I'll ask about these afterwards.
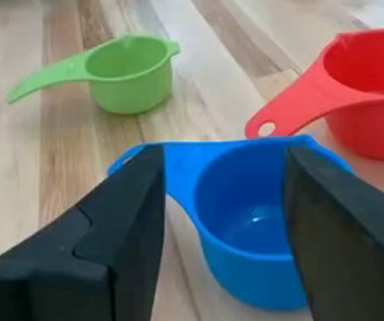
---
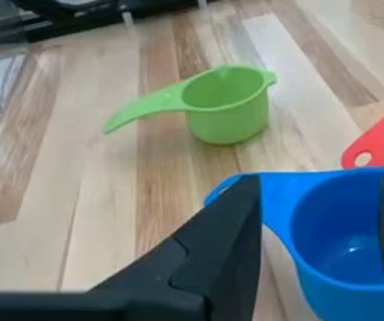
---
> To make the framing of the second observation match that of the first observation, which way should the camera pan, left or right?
Right.
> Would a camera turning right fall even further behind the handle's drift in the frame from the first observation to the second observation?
No.
